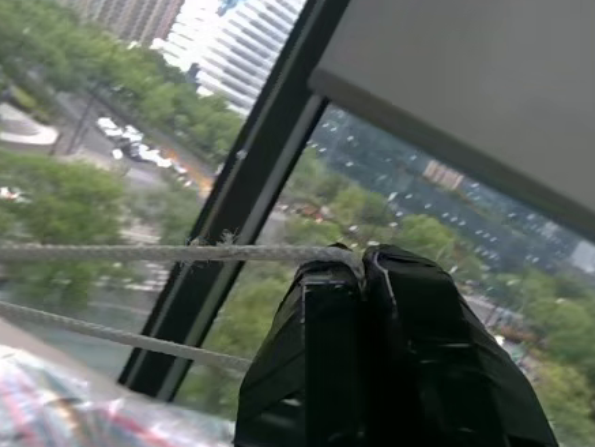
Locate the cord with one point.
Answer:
(74,251)

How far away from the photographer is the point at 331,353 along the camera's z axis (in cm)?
6.4

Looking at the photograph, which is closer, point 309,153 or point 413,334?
point 413,334

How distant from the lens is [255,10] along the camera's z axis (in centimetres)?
79.5

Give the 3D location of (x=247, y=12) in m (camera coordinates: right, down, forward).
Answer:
(-0.075, -0.315, 0.798)

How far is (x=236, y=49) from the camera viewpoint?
0.811 m

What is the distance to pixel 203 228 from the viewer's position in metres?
0.852

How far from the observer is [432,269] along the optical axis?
81 mm

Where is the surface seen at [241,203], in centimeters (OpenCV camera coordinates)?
(-8.6, -3.1, 83.3)

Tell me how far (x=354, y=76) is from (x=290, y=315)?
2.263 feet

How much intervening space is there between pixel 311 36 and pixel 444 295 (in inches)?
29.21

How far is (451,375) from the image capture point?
0.203 ft

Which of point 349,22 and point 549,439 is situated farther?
point 349,22

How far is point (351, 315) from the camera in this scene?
0.071 meters

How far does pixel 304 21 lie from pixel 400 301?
759 mm

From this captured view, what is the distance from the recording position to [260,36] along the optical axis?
0.801m

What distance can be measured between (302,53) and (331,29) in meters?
0.053
